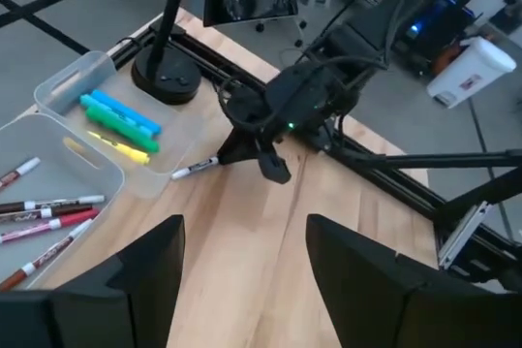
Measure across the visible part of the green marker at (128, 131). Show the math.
Actual size ≈ 12.1 cm
Edges: (87, 109), (159, 149)
Apparent size = sqrt((159 - 87)^2 + (149 - 109)^2) = 82 px
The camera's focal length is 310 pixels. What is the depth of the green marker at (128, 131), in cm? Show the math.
Depth = focal length * actual size / apparent size = 310 * 12.1 / 82 = 45.7 cm
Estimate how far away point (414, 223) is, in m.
0.67
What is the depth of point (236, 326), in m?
0.40
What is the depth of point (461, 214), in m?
0.65
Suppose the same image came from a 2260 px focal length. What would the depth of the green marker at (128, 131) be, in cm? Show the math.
Depth = focal length * actual size / apparent size = 2260 * 12.1 / 82 = 333.5 cm
